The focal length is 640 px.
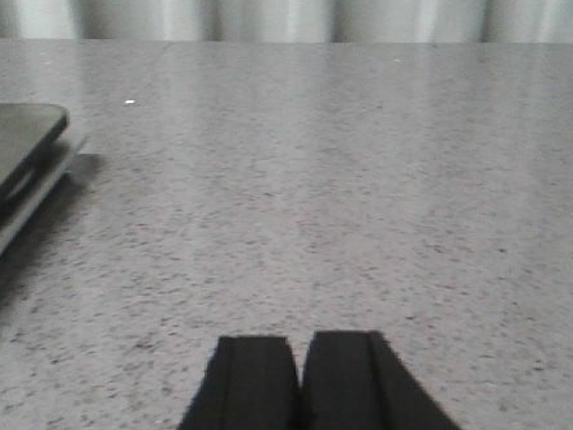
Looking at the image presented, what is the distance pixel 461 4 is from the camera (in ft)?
2.210

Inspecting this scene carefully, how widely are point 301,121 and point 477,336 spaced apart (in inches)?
9.72

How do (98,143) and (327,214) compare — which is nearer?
(327,214)

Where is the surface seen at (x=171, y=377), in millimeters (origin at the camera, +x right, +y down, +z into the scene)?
(-42, 59, 236)

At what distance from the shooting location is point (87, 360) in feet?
0.800

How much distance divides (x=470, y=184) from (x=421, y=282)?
10.9 centimetres

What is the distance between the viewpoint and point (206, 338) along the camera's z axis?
0.254 metres

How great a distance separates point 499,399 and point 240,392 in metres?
0.163

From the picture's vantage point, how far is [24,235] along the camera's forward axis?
1.052 feet

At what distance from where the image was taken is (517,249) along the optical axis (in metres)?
0.313

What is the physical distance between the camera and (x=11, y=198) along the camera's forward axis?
0.988 ft

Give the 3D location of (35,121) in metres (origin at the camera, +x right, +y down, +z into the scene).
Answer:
(-0.138, -0.051, 0.353)

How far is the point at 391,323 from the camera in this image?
262 millimetres

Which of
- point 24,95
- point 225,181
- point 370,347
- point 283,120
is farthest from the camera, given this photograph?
point 24,95

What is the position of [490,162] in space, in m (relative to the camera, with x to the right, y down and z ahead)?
(0.128, -0.033, 0.403)

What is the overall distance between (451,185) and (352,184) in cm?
5.7

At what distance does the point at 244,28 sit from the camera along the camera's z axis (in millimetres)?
707

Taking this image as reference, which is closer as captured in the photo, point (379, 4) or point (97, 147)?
point (97, 147)

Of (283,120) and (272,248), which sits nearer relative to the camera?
(272,248)

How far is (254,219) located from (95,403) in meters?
0.139

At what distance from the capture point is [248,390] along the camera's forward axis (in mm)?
92

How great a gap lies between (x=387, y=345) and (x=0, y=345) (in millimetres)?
196

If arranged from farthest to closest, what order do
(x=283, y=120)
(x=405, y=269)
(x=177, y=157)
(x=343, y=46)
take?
(x=343, y=46)
(x=283, y=120)
(x=177, y=157)
(x=405, y=269)
